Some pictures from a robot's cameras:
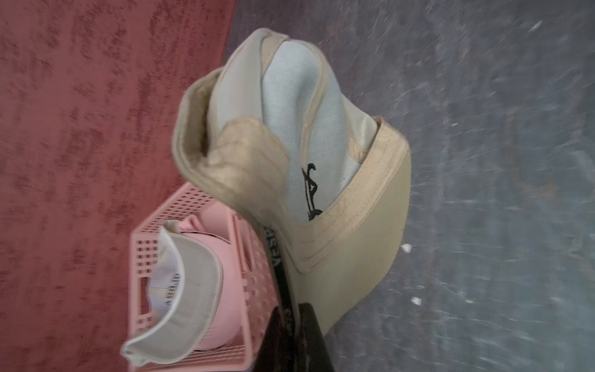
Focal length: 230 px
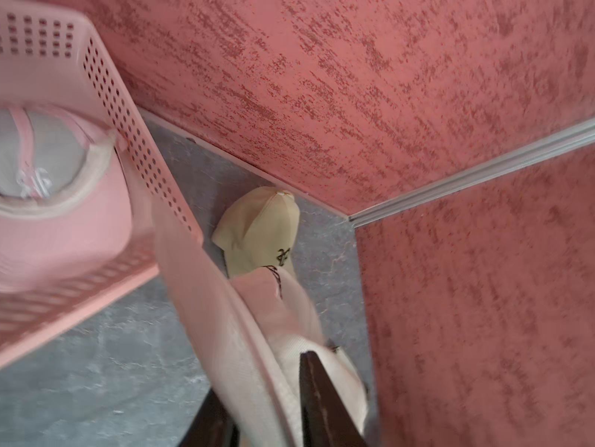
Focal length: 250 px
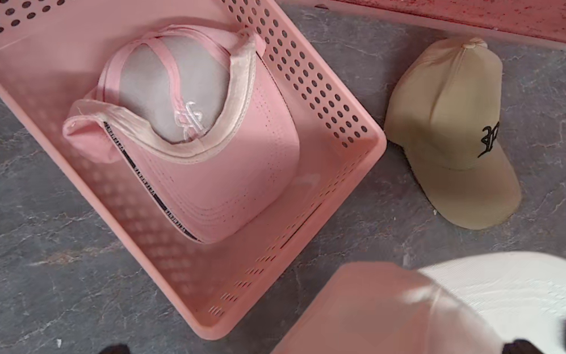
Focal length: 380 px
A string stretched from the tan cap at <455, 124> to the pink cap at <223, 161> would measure 28 cm.
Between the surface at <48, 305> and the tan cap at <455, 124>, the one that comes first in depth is the surface at <48, 305>.
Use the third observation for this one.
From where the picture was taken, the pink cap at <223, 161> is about 41 cm away.
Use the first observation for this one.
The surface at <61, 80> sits 36 cm from the camera.
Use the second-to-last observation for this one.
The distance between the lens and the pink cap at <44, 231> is 27 cm.
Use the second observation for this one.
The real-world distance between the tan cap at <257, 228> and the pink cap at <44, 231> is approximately 29 cm.
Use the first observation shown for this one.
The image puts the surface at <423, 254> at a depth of 24 cm.
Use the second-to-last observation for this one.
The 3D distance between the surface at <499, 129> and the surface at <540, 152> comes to 13 cm.
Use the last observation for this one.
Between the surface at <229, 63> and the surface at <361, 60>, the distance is 20 cm.
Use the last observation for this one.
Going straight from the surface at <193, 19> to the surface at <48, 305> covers 31 cm.
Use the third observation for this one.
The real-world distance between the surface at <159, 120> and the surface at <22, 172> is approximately 12 cm.
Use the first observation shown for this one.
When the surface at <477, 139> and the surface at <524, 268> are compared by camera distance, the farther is the surface at <477, 139>.
